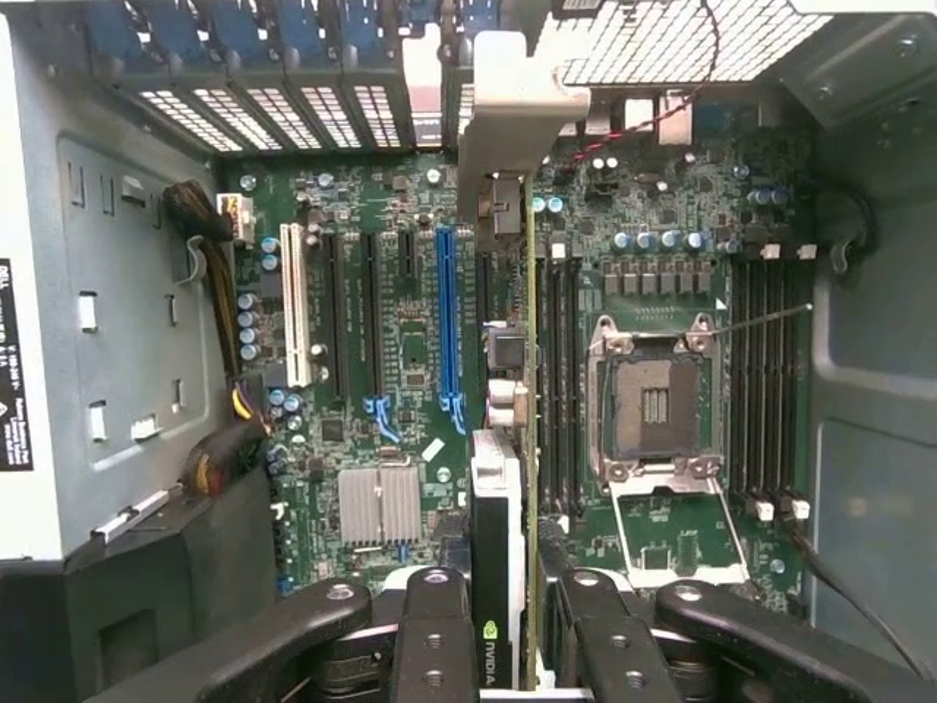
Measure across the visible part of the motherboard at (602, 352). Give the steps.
Real span ≈ 31.7 cm
Opposite edges: (243, 341), (807, 359)
Apparent span = √((807 - 243)² + (359 - 341)²) = 564 px
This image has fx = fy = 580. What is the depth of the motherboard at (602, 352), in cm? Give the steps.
Distance = focal length · real span / apparent span = 580 · 31.7 / 564 = 32.6 cm
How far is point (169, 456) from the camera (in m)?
0.251
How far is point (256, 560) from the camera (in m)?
0.281
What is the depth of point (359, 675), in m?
0.094
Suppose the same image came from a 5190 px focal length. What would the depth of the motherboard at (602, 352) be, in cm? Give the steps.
Distance = focal length · real span / apparent span = 5190 · 31.7 / 564 = 291.7 cm
